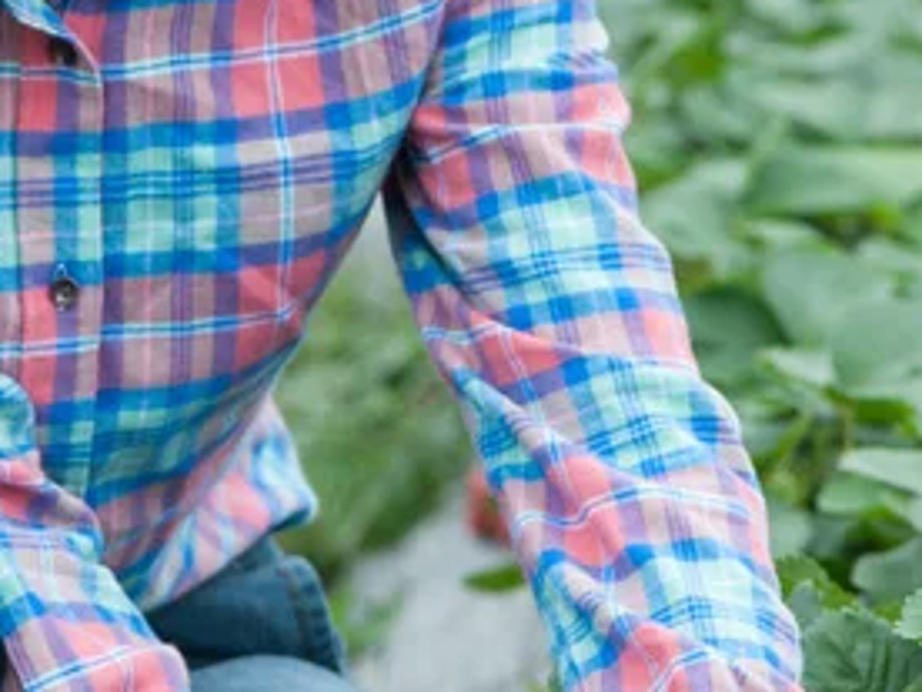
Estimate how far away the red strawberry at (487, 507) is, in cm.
403.7
